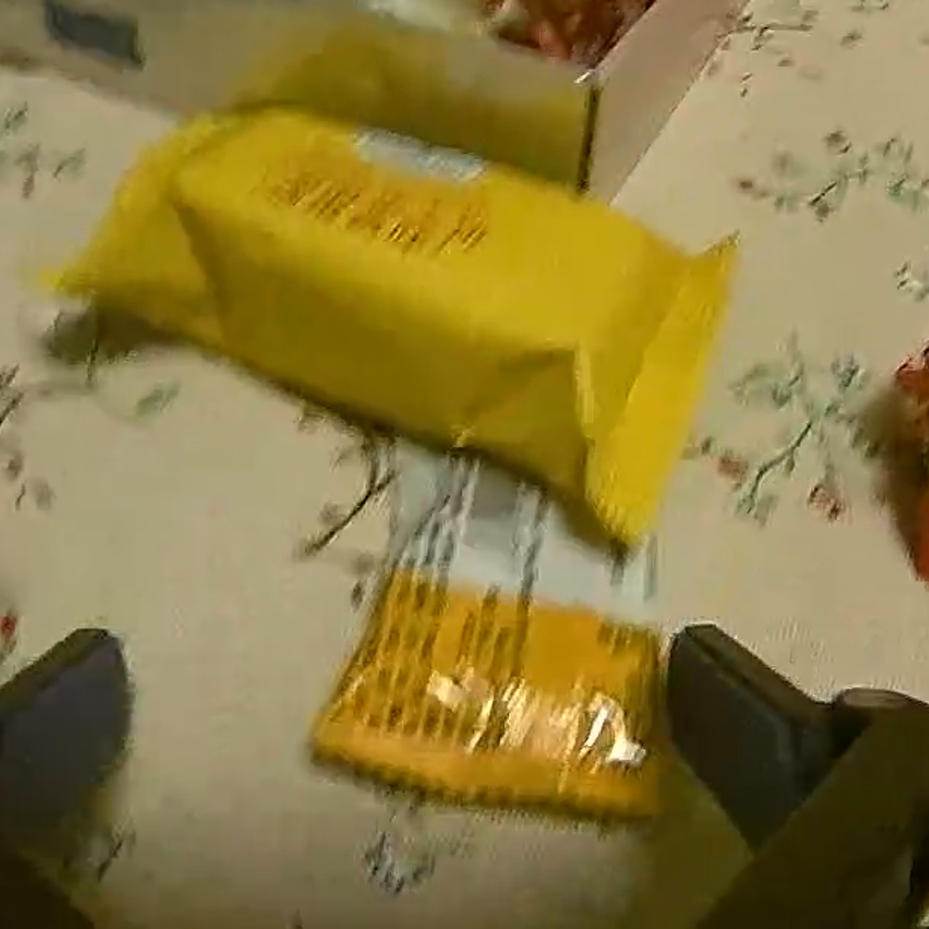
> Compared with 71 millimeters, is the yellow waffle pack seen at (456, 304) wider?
no
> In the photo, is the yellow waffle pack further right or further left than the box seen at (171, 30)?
right
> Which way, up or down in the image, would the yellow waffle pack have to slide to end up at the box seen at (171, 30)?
up
